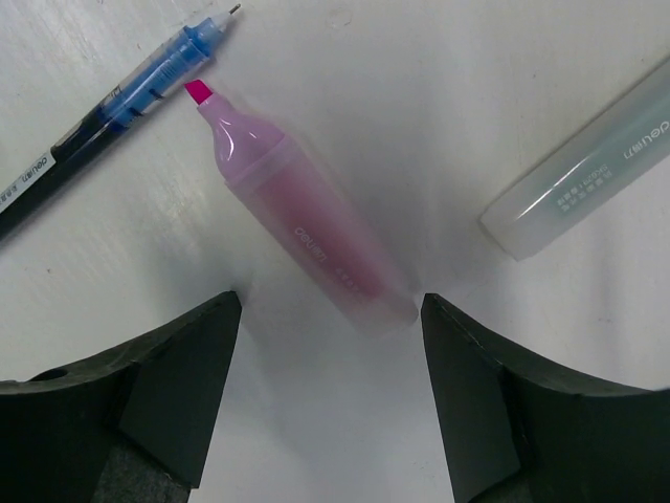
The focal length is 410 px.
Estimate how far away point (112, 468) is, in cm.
7.1
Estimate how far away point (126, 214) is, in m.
0.130
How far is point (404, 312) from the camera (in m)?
0.157
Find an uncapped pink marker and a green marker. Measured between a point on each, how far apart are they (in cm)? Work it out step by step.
Uncapped pink marker: pixel (308, 237), depth ~ 13.4 cm
Green marker: pixel (586, 173), depth ~ 12.4 cm
Gap in the image plane ~ 8.7 cm
Depth gap = 13.4 - 12.4 = 1.0 cm
Distance = sqrt(gap in the image plane**2 + depth gap**2) = sqrt(8.7**2 + 1.0**2) = 8.8 cm
